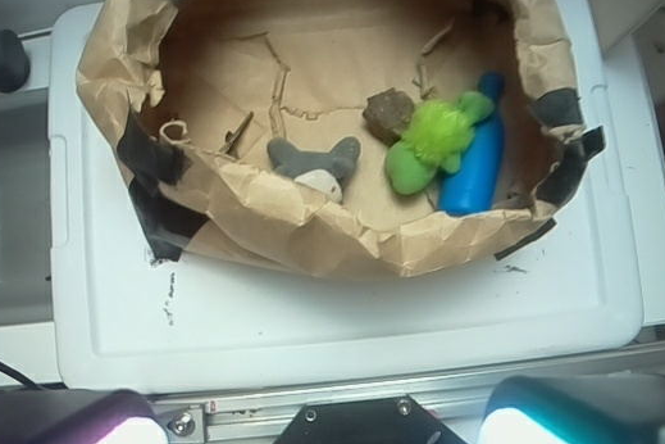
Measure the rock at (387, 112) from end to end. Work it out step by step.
True size ≈ 3.4 cm
Opposite edges: (372, 134), (402, 91)
Size in the image = √((402 − 372)² + (134 − 91)²) = 52 px
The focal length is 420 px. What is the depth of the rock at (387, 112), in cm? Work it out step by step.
Depth = focal length × true size ÷ size in the image = 420 × 3.4 ÷ 52 = 27.5 cm
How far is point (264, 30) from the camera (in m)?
0.305
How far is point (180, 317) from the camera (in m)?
0.289
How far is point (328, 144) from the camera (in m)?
0.301
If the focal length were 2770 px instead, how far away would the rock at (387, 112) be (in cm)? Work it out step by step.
Depth = focal length × true size ÷ size in the image = 2770 × 3.4 ÷ 52 = 181.1 cm
